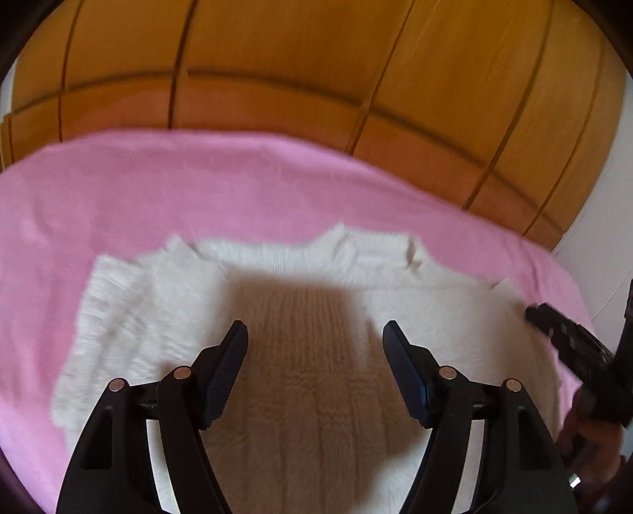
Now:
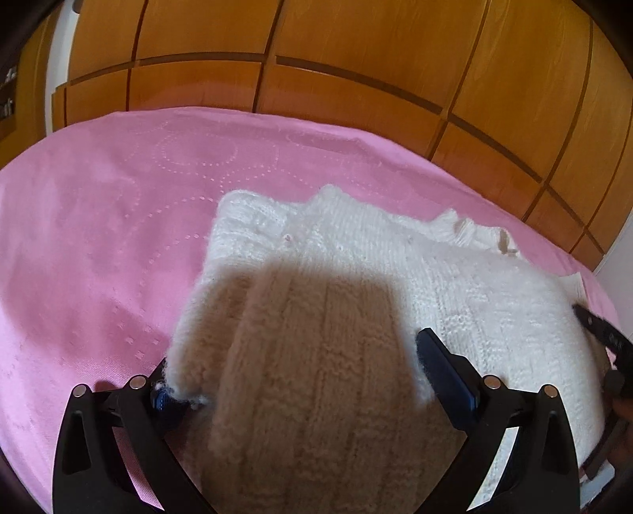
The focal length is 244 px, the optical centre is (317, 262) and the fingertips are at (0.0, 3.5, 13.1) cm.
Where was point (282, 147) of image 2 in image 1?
[173, 177]
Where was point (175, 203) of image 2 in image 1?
[72, 264]
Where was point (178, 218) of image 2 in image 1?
[73, 281]
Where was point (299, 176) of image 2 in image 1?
[180, 211]
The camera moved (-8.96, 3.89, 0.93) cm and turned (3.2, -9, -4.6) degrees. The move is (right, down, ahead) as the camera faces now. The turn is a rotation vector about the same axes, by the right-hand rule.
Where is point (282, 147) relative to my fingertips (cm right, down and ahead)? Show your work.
In image 1: (173, 177)
Lens distortion: too large to triangulate
Depth by eye: about 29.4 cm
Right of the camera: about -4.6 cm
Down from the camera: about -15.2 cm
Offset = (right, down, depth) - fingertips = (-4.6, -15.2, 29.4) - (0.0, 3.5, 13.1) = (-4.6, -18.7, 16.3) cm
Between the fingers? no
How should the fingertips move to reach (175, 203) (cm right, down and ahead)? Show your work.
In image 1: (72, 264)
Lens distortion: large, but it has little effect on this depth
Corrected for the turn = (72, 264) rotated by (-3.2, 9, 4.6) degrees = (139, 261)
Disparity in y = 261 - 203 = 58 px
Pixels from centre = 261 - 262 = -1 px
Depth = (focal length * move down - pixels from centre * move ahead) / disparity = (244 * 3.89 - (-1) * 0.93) / 58 = (949.16 - (-0.93)) / 58 = 950.09 / 58 = 16.4 cm
Right of the camera: about -11.1 cm
Down from the camera: about -4.7 cm
Offset = (right, down, depth) - fingertips = (-11.1, -4.7, 16.4) - (0.0, 3.5, 13.1) = (-11.1, -8.2, 3.3) cm
Between the fingers? no
